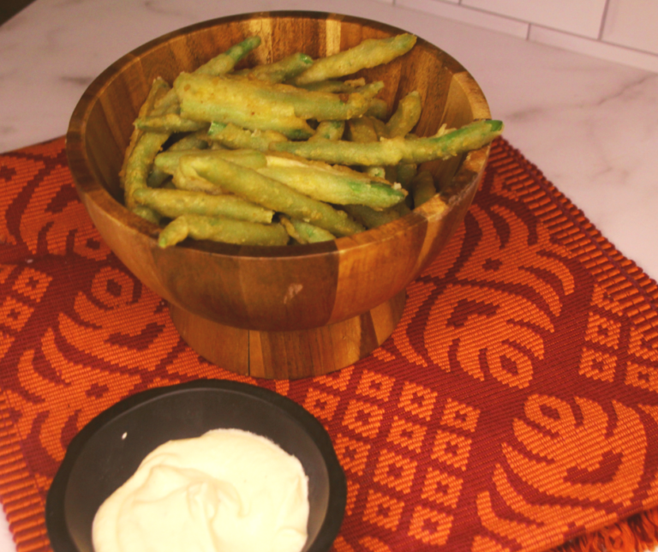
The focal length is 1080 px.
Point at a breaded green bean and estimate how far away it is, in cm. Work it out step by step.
Position in the image: (397, 147)
Edges: (273, 149), (499, 134)
Span in the image = sqrt((499 - 273)^2 + (149 - 134)^2) = 226 px
Physical span ≈ 9.1 cm
Depth = focal length * physical span / span in the image = 1080 * 9.1 / 226 = 43.5 cm
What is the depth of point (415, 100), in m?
0.48
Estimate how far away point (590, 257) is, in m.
0.52
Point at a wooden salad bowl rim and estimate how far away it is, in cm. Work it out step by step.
Position in the image: (241, 250)
Edges: (66, 147), (487, 154)
Span in the image = sqrt((487 - 66)^2 + (154 - 147)^2) = 421 px
Physical span ≈ 16.0 cm
Depth = focal length * physical span / span in the image = 1080 * 16.0 / 421 = 41.0 cm
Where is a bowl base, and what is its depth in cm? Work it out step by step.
Position in the image: (289, 343)
Edges: (191, 346), (391, 333)
Span in the image = sqrt((391 - 191)^2 + (346 - 333)^2) = 200 px
Physical span ≈ 8.6 cm
Depth = focal length * physical span / span in the image = 1080 * 8.6 / 200 = 46.4 cm
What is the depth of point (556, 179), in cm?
58.2
